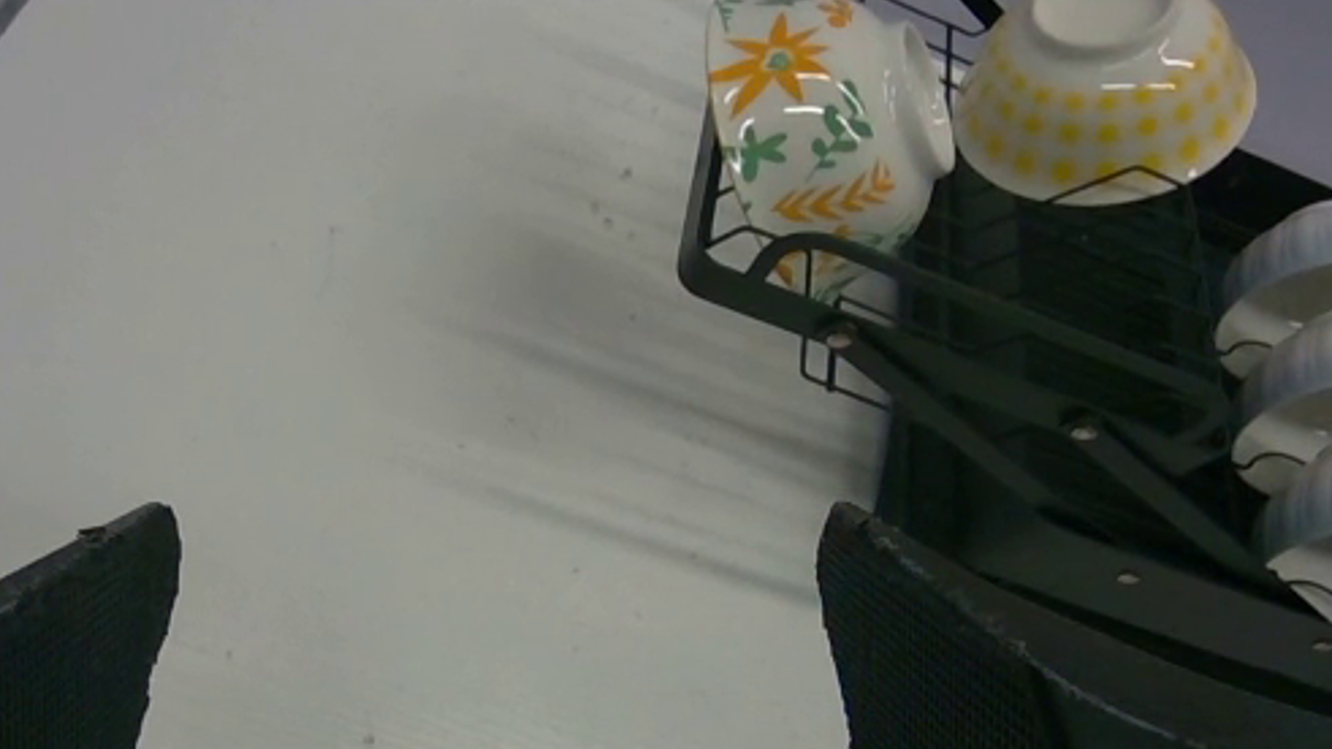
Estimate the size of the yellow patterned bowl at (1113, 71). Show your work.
Actual size ≈ 9.7 cm
Edges: (1026, 1), (1173, 185)
Apparent size = √((1173 - 1026)² + (185 - 1)²) = 236 px
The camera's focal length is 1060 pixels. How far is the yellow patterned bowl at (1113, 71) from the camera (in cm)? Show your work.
Distance from the camera = focal length × actual size / apparent size = 1060 × 9.7 / 236 = 43.6 cm
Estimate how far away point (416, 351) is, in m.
0.479
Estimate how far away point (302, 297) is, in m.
0.474
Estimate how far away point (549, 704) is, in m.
0.424
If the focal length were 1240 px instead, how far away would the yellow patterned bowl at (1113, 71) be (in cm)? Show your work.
Distance from the camera = focal length × actual size / apparent size = 1240 × 9.7 / 236 = 51.0 cm
